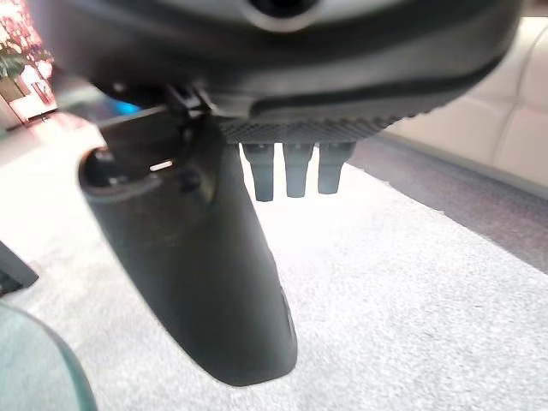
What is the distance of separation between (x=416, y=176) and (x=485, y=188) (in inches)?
6.14

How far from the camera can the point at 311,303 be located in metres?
0.499

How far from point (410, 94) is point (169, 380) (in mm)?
567

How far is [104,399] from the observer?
0.465 metres

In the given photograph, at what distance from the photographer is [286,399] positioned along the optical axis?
38.6 cm

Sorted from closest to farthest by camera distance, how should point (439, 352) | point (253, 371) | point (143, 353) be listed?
point (253, 371) < point (439, 352) < point (143, 353)

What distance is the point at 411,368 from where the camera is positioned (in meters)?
0.373

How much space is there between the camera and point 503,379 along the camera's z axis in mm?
333

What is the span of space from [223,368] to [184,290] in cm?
3.4

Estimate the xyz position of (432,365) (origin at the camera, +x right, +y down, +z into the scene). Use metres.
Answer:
(0.227, 0.218, 0.369)

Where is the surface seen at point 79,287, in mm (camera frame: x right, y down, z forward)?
(-566, 216, 746)

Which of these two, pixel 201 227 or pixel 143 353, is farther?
pixel 143 353

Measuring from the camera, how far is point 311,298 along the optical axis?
0.507 meters

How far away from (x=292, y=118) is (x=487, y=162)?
64.6 cm

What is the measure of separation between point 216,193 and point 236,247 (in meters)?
0.016

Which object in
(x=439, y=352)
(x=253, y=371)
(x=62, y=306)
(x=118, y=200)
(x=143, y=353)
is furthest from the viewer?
(x=62, y=306)

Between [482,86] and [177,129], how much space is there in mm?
622

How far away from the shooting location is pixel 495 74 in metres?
0.449

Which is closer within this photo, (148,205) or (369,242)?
(148,205)

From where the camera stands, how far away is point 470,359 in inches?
14.25

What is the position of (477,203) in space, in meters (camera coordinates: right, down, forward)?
(0.457, -0.021, 0.582)

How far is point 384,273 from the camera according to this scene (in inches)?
19.91

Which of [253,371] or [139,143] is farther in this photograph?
[253,371]
